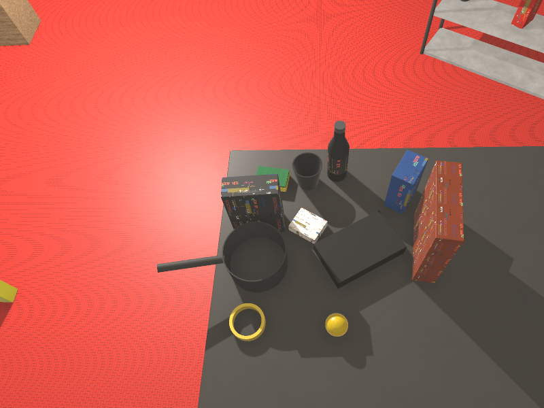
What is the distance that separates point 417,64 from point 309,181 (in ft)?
5.02

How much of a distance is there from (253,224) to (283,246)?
0.10 m

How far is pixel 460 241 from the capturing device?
0.89 meters

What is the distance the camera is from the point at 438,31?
8.149 ft

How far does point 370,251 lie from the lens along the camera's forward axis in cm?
113.6

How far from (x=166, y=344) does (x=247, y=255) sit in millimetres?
798

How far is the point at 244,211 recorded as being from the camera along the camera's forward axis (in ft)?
3.69

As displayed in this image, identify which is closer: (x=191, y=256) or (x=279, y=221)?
(x=279, y=221)

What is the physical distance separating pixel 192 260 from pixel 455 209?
643mm

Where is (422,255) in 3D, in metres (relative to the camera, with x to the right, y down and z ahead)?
(0.361, 0.123, 1.023)

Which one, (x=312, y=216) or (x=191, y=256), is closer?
(x=312, y=216)

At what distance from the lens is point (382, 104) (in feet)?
7.48

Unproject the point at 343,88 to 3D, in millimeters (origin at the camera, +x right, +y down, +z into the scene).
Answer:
(397, -642, 2364)

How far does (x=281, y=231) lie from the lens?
4.055 ft

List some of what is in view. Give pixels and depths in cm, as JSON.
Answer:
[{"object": "pot", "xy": [247, 257], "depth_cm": 120.5}, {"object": "box", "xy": [308, 225], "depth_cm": 121.0}, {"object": "ball", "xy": [336, 324], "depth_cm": 103.9}]

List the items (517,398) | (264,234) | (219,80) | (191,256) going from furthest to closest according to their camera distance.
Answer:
(219,80) > (191,256) > (264,234) > (517,398)

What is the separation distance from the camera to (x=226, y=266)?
1125mm

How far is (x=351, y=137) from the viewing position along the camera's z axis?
2195mm
